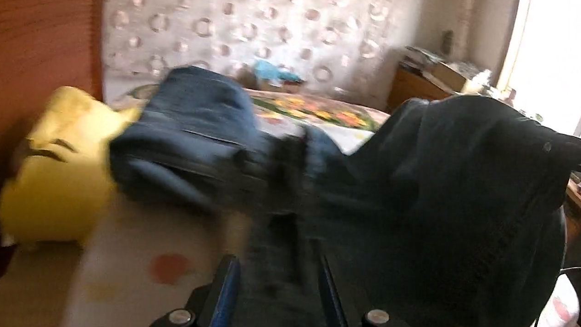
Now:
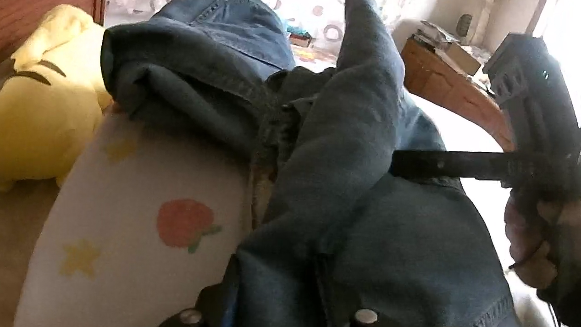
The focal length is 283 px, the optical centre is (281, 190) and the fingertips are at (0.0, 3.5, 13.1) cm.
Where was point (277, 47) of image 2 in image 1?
[238, 125]
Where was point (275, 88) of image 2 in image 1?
[237, 164]
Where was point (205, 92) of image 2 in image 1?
[183, 175]
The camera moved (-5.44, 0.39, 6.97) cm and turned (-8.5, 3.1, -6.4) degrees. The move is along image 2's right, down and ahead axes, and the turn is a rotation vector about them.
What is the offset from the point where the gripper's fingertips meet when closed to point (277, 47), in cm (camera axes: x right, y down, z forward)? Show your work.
Same point in image 1: (238, 125)
Lens distortion: noticeable, but triangulation still works here
Without the rotation = (238, 125) rotated by (8.5, -3.1, 6.4) degrees = (230, 72)
Disparity in x = 230 − 277 = -47 px
Pixels from centre = 230 − 281 = -51 px
Depth = (focal length × move right − pixels from centre × move ahead) / disparity = (283 × (-5.44) − (-51) × 6.97) / (-47) = (-1539.52 − (-355.47)) / (-47) = -1184.05 / (-47) = 25.2 cm
Right of the camera ≈ -0.3 cm
Down from the camera ≈ -14.0 cm
Offset = (right, down, depth) − fingertips = (-0.3, -14.0, 25.2) − (0.0, 3.5, 13.1) = (-0.3, -17.5, 12.1) cm
Between the fingers? no
